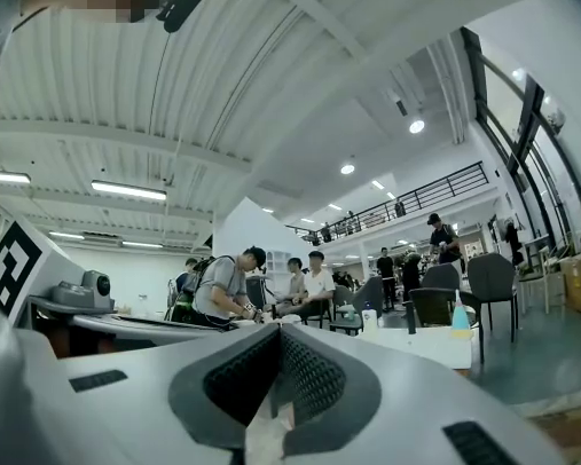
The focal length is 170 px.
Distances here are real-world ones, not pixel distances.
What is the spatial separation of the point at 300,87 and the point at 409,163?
630.4 cm

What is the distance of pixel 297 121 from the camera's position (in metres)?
1.61

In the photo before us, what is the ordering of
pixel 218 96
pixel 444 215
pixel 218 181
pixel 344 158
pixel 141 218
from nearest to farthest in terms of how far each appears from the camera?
pixel 218 96, pixel 218 181, pixel 141 218, pixel 444 215, pixel 344 158

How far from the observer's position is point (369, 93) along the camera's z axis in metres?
3.84

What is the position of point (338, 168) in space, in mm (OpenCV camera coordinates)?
(2040, -2700, 7023)

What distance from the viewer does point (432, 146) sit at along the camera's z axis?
16.216 ft

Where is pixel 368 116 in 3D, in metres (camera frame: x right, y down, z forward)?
(2.418, -3.605, 4.589)

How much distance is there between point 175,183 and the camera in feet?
8.42

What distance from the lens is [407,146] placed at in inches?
213.56

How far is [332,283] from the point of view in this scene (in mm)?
2107

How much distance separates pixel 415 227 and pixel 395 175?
2231 mm

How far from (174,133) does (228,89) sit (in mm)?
859

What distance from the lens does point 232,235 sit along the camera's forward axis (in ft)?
12.49

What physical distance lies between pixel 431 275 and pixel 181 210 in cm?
440.6

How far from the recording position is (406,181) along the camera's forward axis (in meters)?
5.91

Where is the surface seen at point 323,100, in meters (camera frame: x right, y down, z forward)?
(0.312, -1.215, 1.371)

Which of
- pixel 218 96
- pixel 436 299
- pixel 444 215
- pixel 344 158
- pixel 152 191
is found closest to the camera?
pixel 436 299

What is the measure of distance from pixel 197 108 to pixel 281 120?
0.92 m

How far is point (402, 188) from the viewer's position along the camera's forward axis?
6029mm

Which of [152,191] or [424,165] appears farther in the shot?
[424,165]

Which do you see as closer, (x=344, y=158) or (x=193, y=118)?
(x=193, y=118)

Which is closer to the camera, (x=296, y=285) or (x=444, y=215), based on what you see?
(x=296, y=285)

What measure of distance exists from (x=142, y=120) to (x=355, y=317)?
121.90 inches
